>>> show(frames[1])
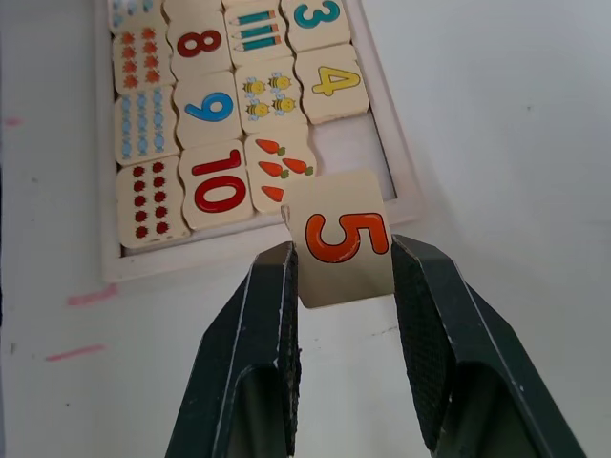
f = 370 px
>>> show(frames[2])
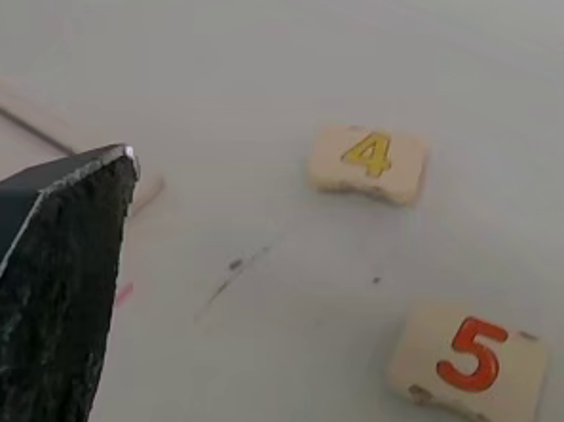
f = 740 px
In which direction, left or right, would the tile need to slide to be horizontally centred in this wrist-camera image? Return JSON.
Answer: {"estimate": "left"}
